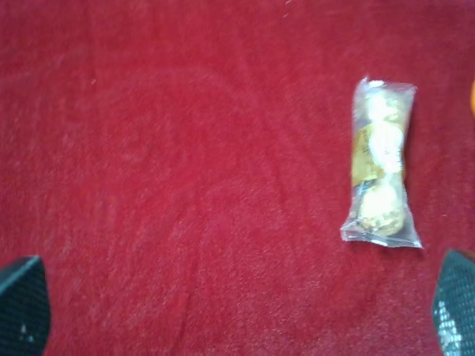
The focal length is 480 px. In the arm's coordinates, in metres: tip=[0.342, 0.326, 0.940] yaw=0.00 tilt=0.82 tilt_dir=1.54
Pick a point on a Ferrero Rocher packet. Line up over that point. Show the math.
Ferrero Rocher packet: pixel (378, 219)
Going straight down, the gripper lands at: (220, 345)
Offset right in the image ≈ 0.110 m
Offset up in the image ≈ 0.079 m
Image right, in the arm's axes = (cos(yaw), sin(yaw)) = (cos(0.00), sin(0.00)) = (1.000, 0.000)
Image up, in the arm's axes = (-sin(yaw), cos(yaw)) = (0.000, 1.000)
Move = offset right · image right + offset up · image up = 0.110 · (1.000, 0.000) + 0.079 · (0.000, 1.000) = (0.110, 0.079) m
New position = tip + move = (0.342, 0.326) + (0.110, 0.079) = (0.452, 0.405) m
Distance to move = √(0.110² + 0.079²) = 0.135 m
Already lined up (within 0.02 m)? 0.135 ≥ 0.02, so no
